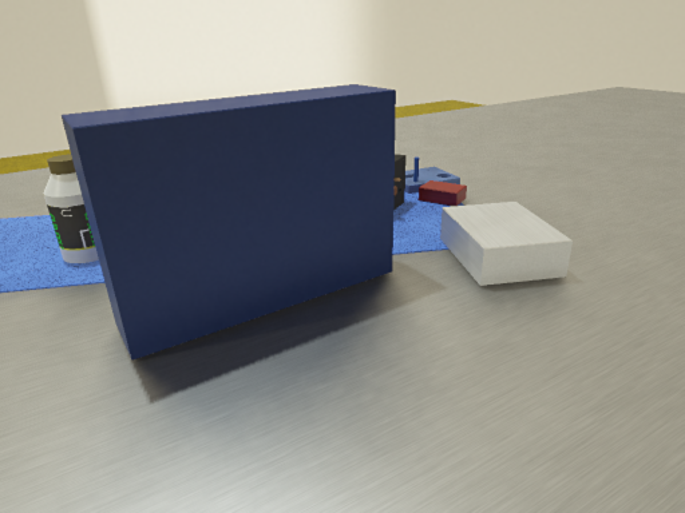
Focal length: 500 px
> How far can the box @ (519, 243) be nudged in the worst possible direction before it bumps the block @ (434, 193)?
0.095 meters
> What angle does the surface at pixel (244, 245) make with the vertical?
0°
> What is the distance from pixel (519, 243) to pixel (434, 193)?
0.225 meters
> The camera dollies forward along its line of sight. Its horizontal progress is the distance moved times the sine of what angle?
65°
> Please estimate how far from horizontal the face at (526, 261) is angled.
90°
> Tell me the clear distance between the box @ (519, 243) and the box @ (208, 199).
0.071 meters
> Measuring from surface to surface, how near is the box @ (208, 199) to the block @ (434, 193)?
0.179 meters
